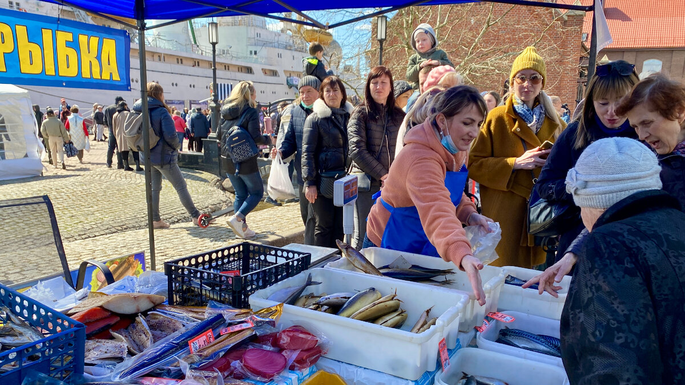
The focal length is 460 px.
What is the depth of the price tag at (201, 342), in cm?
171.0
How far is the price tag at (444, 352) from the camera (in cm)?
182.4
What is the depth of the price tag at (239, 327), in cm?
178.0
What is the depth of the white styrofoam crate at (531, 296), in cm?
232.8
